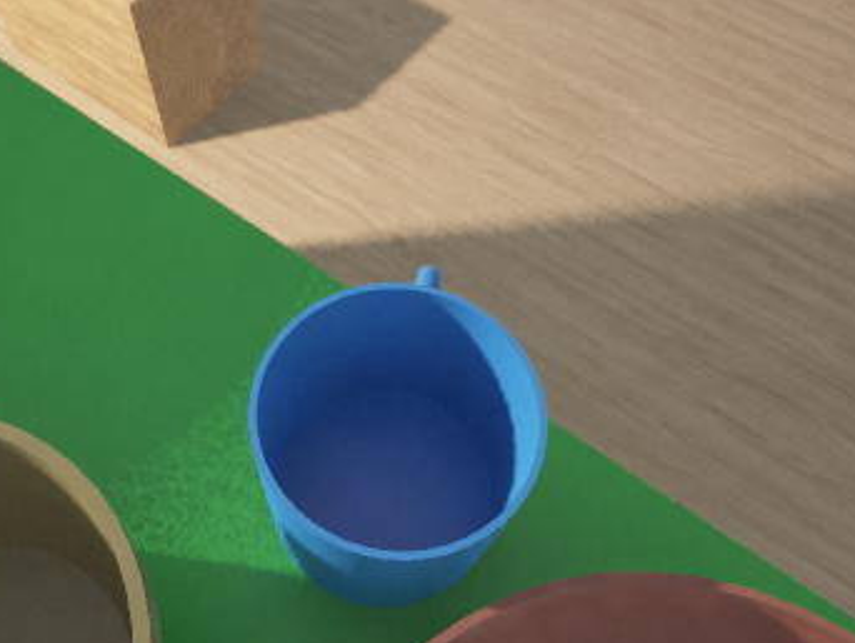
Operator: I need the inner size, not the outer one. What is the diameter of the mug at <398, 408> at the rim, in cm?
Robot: 9.4 centimeters.
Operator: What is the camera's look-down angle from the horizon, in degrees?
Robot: 59 deg.
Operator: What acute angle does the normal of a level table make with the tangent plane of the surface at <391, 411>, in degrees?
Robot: 90 deg.
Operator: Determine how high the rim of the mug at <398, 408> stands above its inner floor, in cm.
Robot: 8.4 centimeters.
